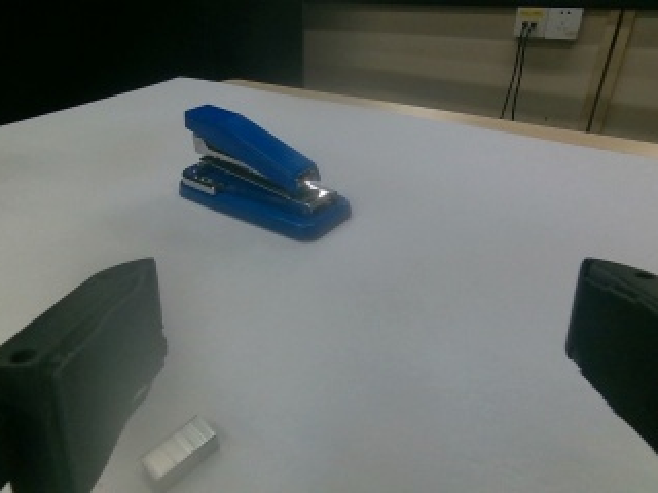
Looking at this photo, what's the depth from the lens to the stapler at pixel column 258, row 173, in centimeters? 29.8
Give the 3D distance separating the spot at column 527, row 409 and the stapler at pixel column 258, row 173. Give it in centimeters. 20.9
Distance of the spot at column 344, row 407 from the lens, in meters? 0.175
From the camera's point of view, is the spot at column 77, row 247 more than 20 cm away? Yes
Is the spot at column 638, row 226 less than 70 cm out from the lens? Yes
